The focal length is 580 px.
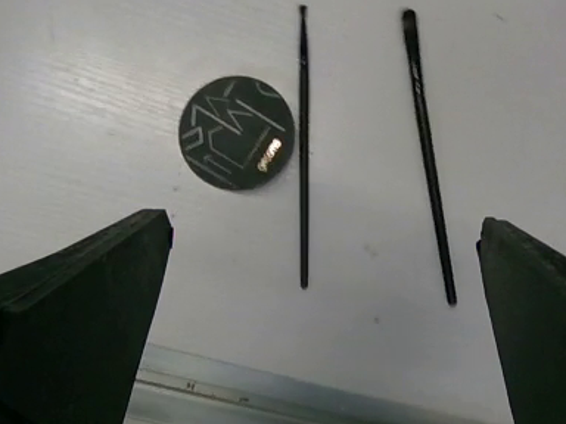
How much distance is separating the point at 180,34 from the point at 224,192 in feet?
0.309

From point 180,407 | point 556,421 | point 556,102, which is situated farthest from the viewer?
point 180,407

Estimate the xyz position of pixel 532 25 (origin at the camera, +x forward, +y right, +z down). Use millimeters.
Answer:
(329, 151, -113)

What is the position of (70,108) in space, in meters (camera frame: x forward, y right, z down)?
(0.337, -0.120, -0.059)

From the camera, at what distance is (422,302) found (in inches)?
13.41

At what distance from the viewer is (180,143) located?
1.016ft

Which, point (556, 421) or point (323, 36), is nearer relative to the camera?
point (556, 421)

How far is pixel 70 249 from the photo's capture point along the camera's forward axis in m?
0.120

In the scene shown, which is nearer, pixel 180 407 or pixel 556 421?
pixel 556 421

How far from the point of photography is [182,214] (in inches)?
13.37

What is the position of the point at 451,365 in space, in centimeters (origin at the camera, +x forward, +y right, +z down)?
(34.3, 10.0, 9.1)

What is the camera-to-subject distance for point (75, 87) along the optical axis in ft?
1.103

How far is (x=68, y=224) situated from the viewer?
34.1 cm

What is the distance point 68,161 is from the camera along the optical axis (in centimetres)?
33.9

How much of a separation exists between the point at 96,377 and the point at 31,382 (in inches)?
0.94

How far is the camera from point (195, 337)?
0.344 meters

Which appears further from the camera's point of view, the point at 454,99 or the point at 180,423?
the point at 180,423

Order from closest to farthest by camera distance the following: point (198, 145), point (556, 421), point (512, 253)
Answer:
point (556, 421)
point (512, 253)
point (198, 145)

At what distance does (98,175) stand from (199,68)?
0.275ft

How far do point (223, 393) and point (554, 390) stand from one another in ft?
0.919

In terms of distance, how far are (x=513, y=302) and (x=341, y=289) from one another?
0.226 meters

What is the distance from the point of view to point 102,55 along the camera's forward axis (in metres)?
0.335
